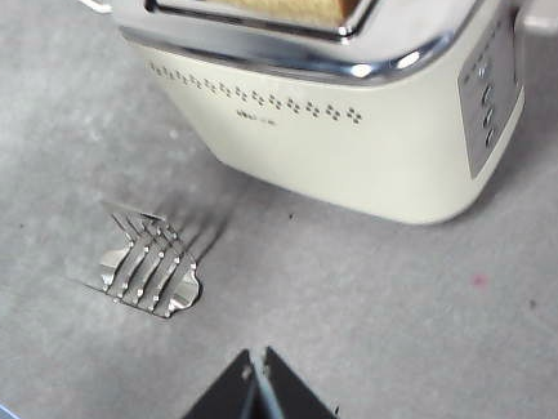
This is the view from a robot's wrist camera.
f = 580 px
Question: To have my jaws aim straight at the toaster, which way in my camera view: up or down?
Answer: up

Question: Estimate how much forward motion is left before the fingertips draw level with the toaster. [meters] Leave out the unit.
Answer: 0.222

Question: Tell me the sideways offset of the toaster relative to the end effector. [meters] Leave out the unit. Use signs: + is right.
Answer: 0.069

